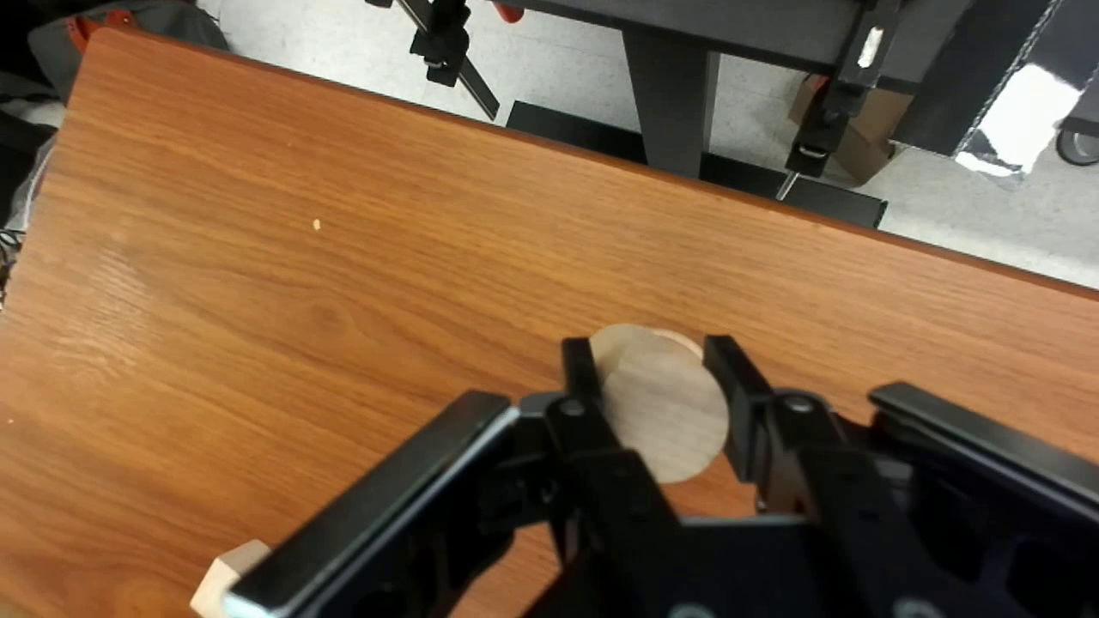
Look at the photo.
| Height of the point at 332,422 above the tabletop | 0 cm |
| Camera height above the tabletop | 30 cm |
